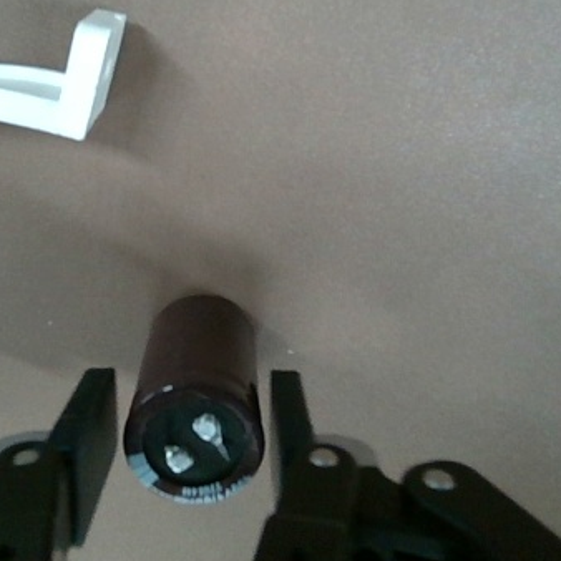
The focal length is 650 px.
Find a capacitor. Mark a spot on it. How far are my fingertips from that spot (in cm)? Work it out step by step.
Where the fingertips would meet: at (190, 429), depth ≈ 16.4 cm
Capacitor: at (195, 443), depth ≈ 13.3 cm
Ahead = object depth - fingertip depth = 13.3 - 16.4 = -3.1 cm
Right of the fingertips ≈ 0.3 cm
Down from the fingertips ≈ -0.9 cm
Distance = √(ahead² + right² + down²) = √((-3.1)² + 0.3² + (-0.9)²) = 3.2 cm
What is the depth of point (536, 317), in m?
0.17
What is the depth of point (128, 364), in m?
0.18
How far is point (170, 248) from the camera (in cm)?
16.7
